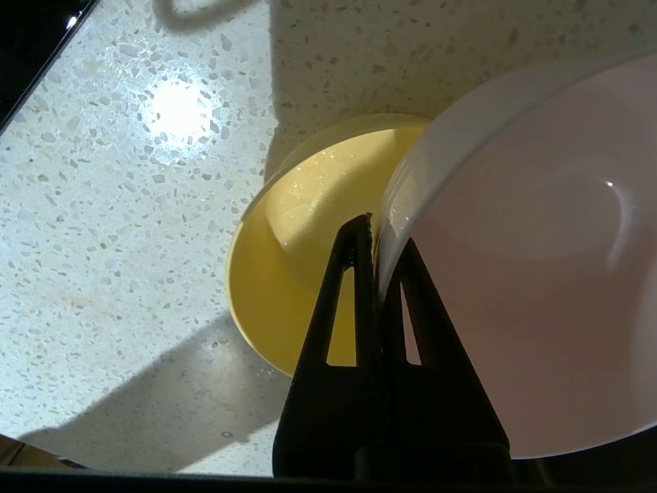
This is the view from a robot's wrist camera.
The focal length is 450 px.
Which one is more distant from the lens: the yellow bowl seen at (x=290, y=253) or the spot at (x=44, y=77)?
The yellow bowl seen at (x=290, y=253).
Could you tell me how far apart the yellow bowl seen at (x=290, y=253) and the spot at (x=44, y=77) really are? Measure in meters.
Around 0.11 m.
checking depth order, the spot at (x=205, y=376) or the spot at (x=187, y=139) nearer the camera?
The spot at (x=187, y=139).
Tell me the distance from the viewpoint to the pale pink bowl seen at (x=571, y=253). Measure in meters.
Around 0.16 m.
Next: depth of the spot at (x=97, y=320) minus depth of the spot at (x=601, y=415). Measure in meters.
Around 0.08 m.
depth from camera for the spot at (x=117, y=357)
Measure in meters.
Around 0.23 m.
